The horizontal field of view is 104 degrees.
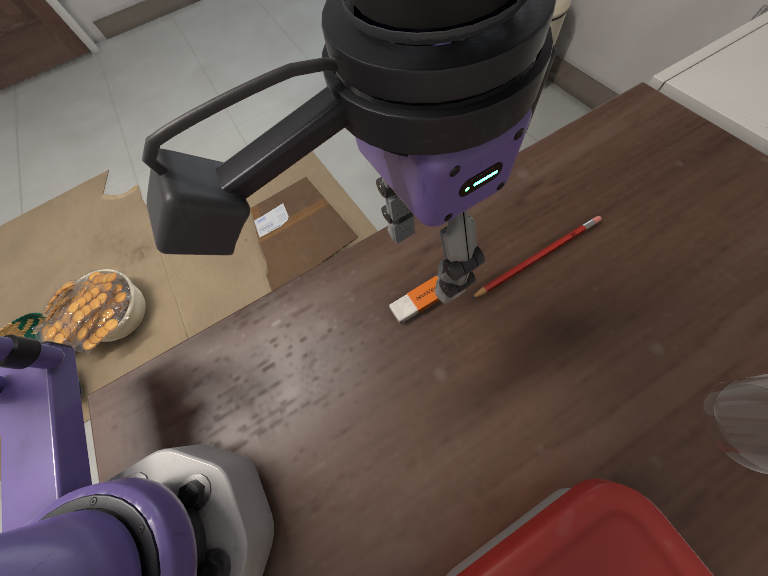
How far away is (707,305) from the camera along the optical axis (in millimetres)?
292

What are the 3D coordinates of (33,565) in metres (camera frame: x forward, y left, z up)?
(0.140, 0.164, -0.130)

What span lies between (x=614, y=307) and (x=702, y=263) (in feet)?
0.35

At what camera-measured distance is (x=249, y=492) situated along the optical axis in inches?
9.75

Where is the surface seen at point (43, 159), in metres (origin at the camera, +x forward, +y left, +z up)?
(1.760, 2.002, 0.756)

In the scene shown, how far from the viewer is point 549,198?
0.36 m

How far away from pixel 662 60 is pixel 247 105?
1986 millimetres

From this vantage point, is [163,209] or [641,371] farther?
[641,371]

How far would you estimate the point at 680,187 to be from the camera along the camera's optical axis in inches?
13.62

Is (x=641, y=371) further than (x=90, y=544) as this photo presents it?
Yes

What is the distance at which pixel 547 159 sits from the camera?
1.252 feet

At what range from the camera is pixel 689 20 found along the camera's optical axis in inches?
41.03

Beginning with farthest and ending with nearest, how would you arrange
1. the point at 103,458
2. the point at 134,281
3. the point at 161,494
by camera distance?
the point at 134,281 → the point at 103,458 → the point at 161,494

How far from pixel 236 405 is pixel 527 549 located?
26.7cm

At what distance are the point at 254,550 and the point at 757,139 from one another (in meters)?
0.69

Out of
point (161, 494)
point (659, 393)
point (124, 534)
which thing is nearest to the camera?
point (124, 534)

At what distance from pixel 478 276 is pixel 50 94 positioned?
318.7cm

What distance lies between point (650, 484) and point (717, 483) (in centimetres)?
5.0

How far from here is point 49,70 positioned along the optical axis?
215.4 centimetres

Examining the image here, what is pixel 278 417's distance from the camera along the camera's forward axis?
292 millimetres

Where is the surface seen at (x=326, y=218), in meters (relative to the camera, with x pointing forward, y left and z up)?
(1.361, 0.262, 0.316)

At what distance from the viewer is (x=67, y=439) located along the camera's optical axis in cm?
22.4

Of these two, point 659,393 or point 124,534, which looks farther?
point 659,393
